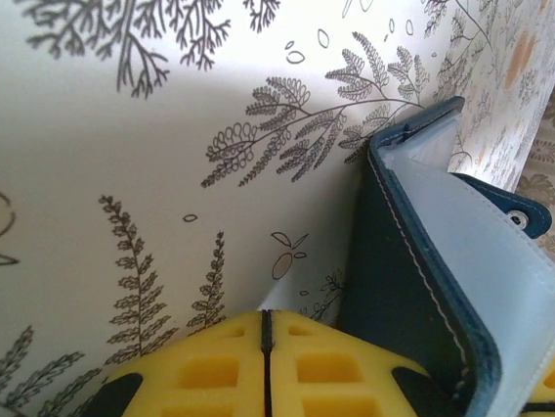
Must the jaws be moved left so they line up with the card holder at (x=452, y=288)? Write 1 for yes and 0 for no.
0
